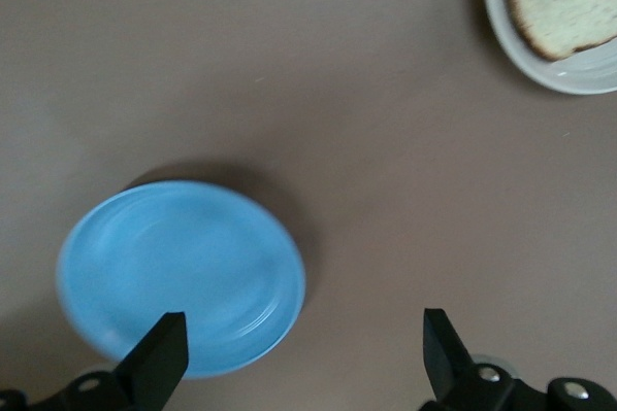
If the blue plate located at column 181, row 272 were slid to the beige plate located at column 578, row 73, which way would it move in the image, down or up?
up
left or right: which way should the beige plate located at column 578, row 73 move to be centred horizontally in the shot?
left
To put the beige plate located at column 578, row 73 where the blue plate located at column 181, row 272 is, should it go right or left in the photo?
left
